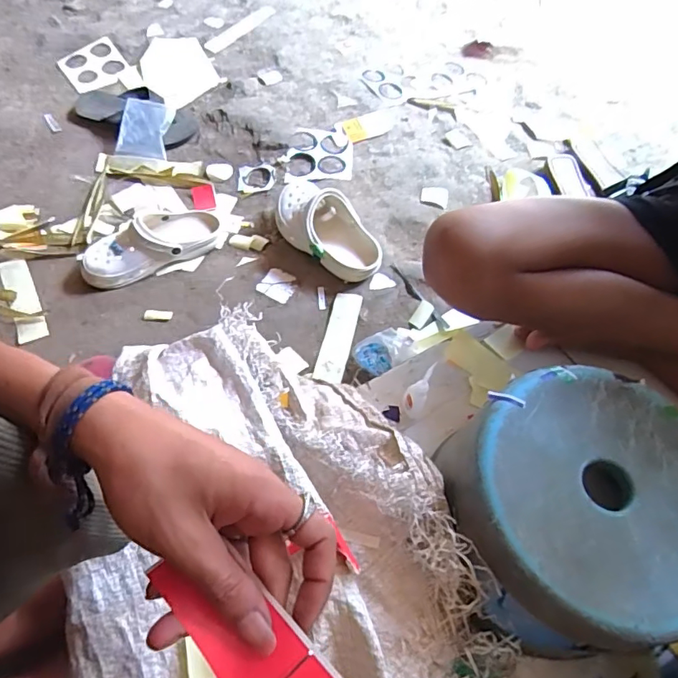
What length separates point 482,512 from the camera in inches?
15.98

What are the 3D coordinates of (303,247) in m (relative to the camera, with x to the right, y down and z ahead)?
(-0.061, -0.156, 0.852)

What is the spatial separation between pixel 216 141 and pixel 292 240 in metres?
0.34

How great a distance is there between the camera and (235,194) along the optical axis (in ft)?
3.32

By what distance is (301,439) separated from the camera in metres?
0.47

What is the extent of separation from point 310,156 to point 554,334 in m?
0.61

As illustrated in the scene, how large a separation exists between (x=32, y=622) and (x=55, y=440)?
27.2 centimetres

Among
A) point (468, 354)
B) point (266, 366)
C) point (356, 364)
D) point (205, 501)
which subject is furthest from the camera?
point (356, 364)

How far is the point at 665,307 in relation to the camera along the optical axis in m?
0.57

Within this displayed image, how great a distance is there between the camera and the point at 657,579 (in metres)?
0.38

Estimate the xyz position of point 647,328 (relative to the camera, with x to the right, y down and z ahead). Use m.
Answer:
(0.359, -0.013, 0.584)

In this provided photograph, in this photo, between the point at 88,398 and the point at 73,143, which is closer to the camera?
the point at 88,398

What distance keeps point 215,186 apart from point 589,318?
0.74 m

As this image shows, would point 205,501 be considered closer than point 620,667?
Yes

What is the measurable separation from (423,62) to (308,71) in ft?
0.89

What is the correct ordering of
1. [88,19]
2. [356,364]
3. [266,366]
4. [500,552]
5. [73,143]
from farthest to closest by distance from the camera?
[88,19] → [73,143] → [356,364] → [266,366] → [500,552]

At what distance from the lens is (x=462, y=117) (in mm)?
1076

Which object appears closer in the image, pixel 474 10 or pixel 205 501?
pixel 205 501

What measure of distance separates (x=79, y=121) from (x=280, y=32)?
1.637 ft

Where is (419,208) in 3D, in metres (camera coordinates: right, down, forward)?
(0.150, -0.243, 0.932)

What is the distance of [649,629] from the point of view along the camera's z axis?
1.180 ft

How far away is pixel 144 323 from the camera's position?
0.81 meters

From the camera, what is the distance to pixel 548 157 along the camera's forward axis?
1.02 metres
